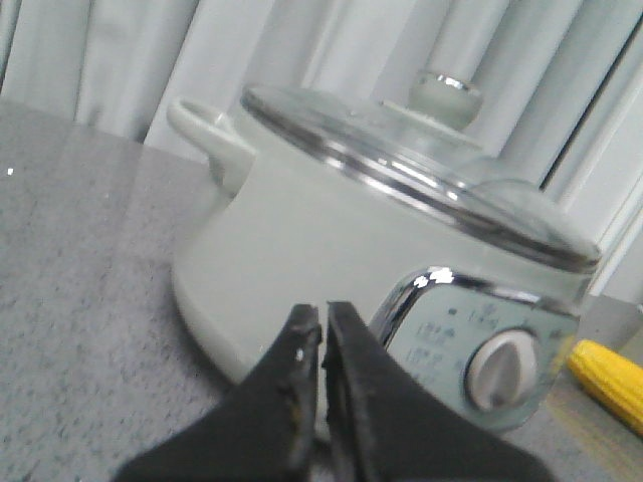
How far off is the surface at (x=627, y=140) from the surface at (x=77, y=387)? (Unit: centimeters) 90.0cm
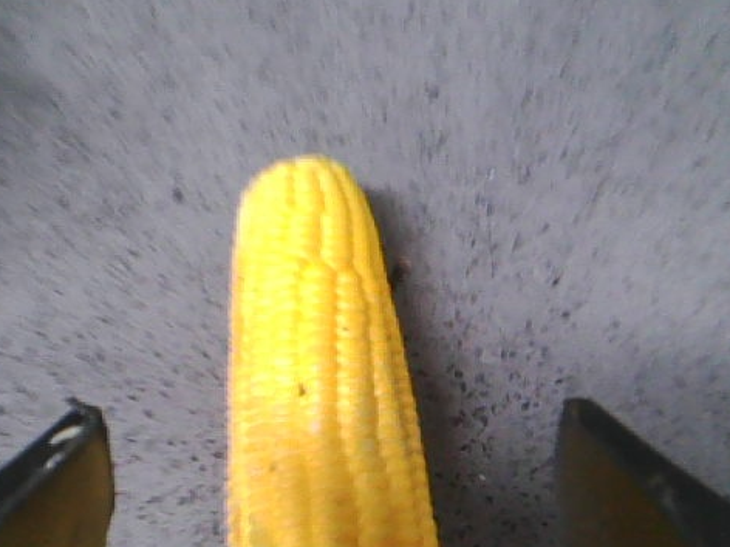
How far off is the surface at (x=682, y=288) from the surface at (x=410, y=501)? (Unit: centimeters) 11.8cm
